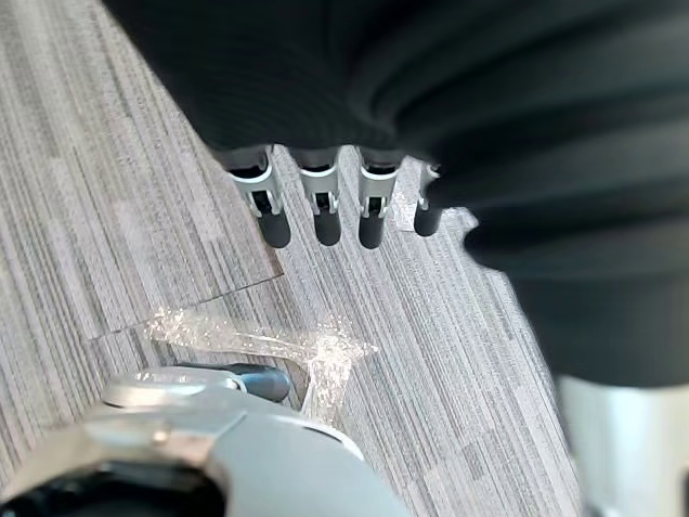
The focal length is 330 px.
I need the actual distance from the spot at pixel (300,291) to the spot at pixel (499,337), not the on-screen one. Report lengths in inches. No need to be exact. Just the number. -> 15
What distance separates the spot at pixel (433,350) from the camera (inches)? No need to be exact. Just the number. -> 23
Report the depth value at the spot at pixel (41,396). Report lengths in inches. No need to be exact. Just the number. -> 18
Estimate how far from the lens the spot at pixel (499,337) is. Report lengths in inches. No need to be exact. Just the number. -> 24
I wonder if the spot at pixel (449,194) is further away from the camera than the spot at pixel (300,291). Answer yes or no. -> No.
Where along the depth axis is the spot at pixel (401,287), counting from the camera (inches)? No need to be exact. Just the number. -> 24
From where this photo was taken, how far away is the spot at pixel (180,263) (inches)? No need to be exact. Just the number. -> 21
